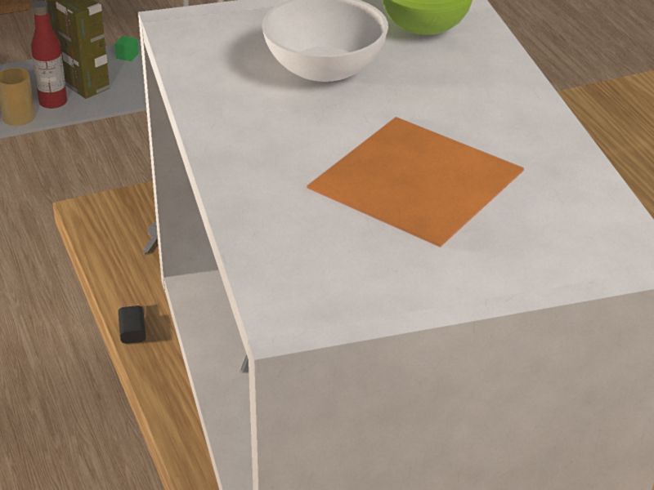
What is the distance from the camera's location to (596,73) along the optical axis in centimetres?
301.2

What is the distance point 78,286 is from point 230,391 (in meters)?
1.326

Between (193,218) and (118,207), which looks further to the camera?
(118,207)

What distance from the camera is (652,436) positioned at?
0.927 m

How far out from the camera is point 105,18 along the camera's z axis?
318.6 cm

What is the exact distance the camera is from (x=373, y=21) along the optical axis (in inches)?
40.99

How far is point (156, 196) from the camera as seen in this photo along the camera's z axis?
1.202 meters

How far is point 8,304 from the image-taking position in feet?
7.800

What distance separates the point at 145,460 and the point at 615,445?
4.196ft

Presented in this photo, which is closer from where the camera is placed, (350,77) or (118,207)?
(350,77)

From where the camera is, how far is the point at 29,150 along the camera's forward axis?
2751 mm

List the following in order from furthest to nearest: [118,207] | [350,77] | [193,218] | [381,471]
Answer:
[118,207] > [193,218] > [350,77] > [381,471]

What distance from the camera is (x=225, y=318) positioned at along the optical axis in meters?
1.216

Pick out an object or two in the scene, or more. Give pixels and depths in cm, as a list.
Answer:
- charger (132,323): 121.2 cm
- bowl (324,37): 106.1 cm

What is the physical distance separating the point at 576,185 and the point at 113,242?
1.832 ft

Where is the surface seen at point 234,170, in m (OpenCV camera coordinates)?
(-0.064, -0.052, 0.933)

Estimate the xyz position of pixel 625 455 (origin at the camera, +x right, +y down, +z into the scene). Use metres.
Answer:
(0.206, 0.145, 0.932)

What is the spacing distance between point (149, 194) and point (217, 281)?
17.9 centimetres
